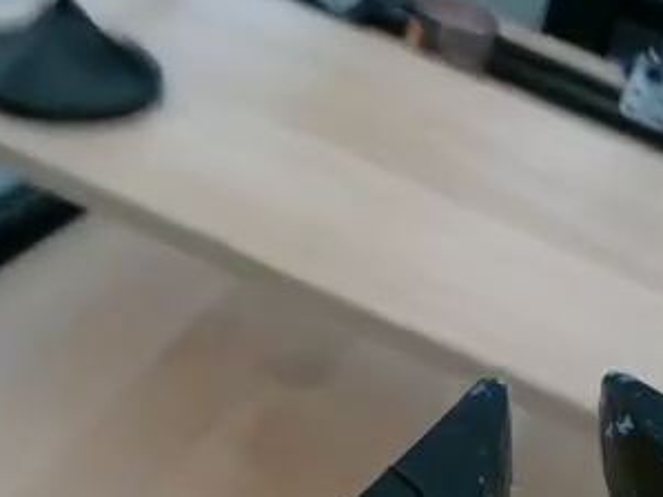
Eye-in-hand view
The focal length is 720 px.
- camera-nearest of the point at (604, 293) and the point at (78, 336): the point at (604, 293)
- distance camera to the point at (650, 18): 96.8 centimeters
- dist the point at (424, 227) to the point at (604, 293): 7.2 centimeters
